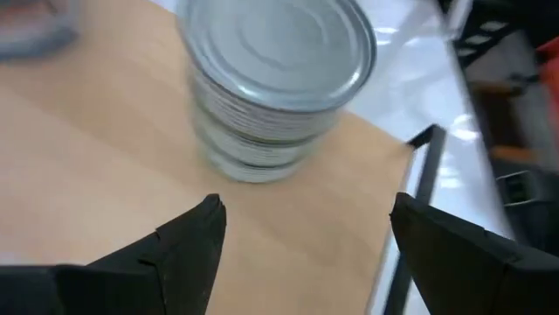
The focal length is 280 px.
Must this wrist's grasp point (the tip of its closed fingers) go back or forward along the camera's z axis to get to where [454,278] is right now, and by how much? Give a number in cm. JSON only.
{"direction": "back", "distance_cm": 3.8}

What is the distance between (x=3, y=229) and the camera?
14.6 centimetres

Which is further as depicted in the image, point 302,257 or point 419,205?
point 302,257

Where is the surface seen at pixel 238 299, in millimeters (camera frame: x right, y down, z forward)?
(-24, 76, 153)

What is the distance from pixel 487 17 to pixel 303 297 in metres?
0.75

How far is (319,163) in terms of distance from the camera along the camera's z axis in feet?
0.66

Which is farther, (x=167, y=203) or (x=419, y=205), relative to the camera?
(x=167, y=203)

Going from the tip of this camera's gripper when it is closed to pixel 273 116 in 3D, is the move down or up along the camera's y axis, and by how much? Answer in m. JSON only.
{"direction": "up", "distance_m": 0.037}

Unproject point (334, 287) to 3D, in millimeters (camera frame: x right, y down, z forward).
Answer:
(31, 76, 169)

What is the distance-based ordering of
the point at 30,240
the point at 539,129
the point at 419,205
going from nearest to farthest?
the point at 419,205
the point at 30,240
the point at 539,129

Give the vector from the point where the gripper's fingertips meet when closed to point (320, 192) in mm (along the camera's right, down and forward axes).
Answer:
(16, 2, 83)

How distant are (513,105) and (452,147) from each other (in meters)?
1.83

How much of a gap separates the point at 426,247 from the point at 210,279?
0.218 ft

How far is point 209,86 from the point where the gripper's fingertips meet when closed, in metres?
0.07

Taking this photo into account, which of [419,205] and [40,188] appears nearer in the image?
[419,205]

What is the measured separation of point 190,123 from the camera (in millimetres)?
190

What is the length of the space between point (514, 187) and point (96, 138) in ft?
1.65

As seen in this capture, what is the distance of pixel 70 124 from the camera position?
167 mm

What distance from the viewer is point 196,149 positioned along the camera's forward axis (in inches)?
7.31

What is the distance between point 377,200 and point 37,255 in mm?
204

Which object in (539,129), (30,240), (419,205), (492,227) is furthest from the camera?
(539,129)

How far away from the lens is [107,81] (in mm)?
184

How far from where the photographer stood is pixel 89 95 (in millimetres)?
177

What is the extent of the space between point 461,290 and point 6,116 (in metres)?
0.23

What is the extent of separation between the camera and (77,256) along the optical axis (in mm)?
145

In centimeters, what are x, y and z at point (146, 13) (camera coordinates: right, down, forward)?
(-10.4, -11.2, 21.4)

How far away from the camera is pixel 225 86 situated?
4.24 inches
